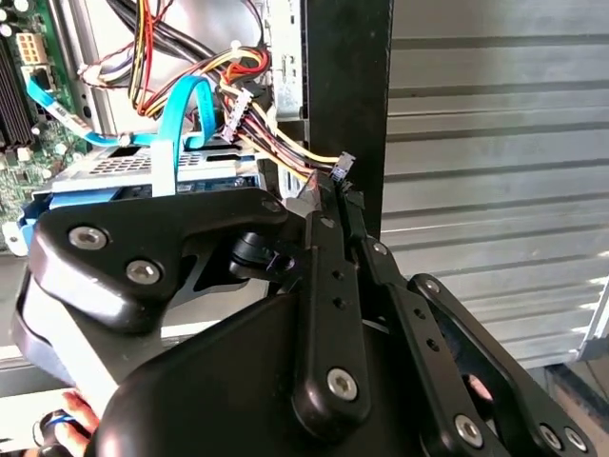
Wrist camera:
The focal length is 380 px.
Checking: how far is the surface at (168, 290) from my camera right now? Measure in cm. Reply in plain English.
Seen from the camera, the surface at (168, 290) lies at a depth of 7.2 cm.
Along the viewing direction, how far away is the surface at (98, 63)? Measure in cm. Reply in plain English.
Measured from the camera, the surface at (98, 63) is 28.2 cm away.
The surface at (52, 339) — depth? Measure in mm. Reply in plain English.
The distance between the lens and the surface at (52, 339) is 72 mm.
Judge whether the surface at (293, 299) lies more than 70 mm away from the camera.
yes
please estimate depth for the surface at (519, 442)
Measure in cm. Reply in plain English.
The camera sees the surface at (519, 442) at a depth of 8.0 cm.
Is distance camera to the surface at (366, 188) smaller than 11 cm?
no
